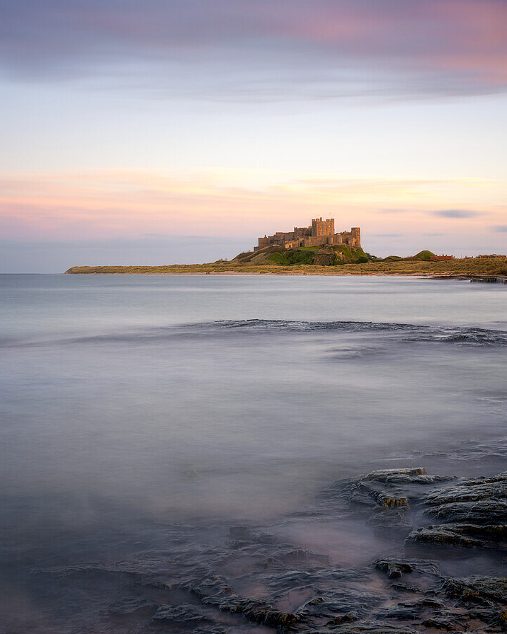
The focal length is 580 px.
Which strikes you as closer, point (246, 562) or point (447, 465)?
point (246, 562)

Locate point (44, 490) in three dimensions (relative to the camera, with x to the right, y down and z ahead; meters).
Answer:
(-2.10, 1.75, 5.89)

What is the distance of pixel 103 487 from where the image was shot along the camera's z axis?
19.6 feet

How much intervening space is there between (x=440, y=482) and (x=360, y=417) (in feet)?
10.7

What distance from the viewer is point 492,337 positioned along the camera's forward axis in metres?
18.5

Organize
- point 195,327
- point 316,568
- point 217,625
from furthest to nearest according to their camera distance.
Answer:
point 195,327, point 316,568, point 217,625

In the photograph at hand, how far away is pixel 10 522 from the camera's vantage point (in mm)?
5086

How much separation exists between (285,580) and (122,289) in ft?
255

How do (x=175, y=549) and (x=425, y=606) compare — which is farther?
(x=175, y=549)

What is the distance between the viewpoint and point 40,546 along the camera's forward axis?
15.1 ft

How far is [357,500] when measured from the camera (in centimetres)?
523

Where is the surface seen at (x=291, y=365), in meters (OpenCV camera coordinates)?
(0.92, 1.18, 14.10)

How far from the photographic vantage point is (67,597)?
150 inches

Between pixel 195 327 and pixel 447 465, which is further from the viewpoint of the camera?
pixel 195 327

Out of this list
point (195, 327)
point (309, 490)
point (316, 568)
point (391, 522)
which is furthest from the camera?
point (195, 327)

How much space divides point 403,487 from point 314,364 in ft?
29.0

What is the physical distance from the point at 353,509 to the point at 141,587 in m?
2.00

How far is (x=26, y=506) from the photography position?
5.46 m

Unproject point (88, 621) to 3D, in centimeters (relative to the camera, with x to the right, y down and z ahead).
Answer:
(-99, 182, 352)

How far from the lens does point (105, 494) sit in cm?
574

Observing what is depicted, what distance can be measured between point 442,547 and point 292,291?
201ft

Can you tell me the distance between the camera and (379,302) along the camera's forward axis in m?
41.4

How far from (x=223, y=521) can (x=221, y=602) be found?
1355mm
